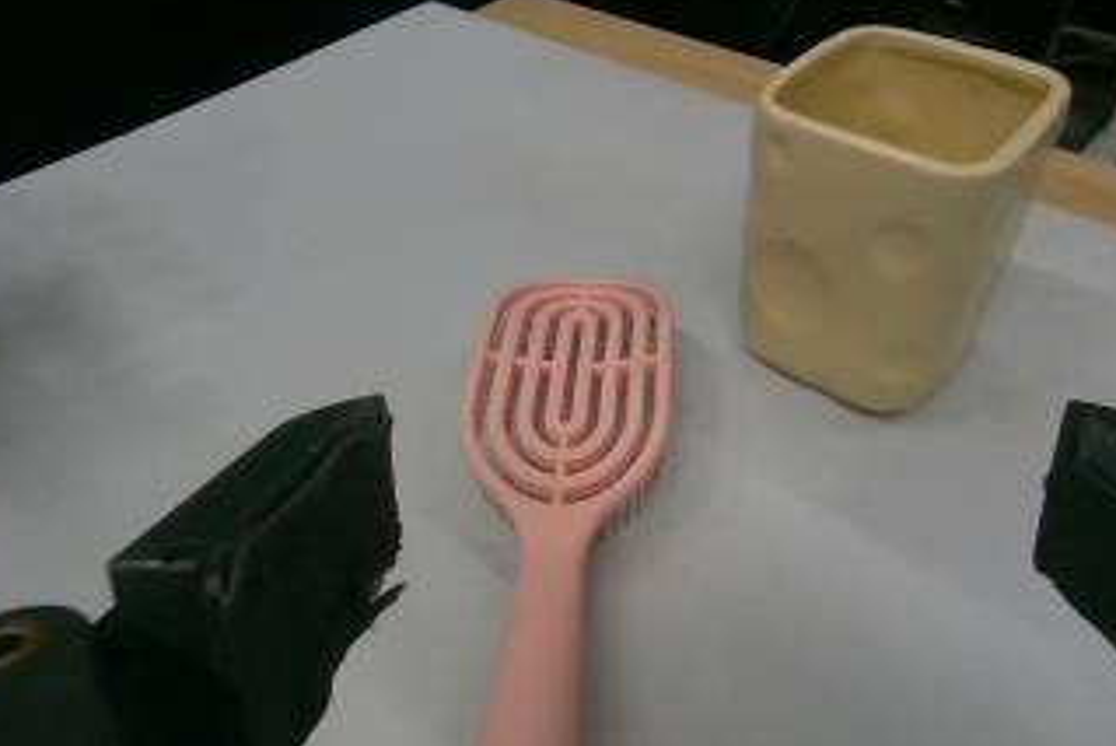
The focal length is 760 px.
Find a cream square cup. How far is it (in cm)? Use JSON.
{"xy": [904, 120], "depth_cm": 28.8}
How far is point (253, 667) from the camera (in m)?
0.064
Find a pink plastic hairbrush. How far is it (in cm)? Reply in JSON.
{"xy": [564, 408], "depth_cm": 26.8}
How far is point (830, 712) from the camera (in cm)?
22.3
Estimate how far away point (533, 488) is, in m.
0.249
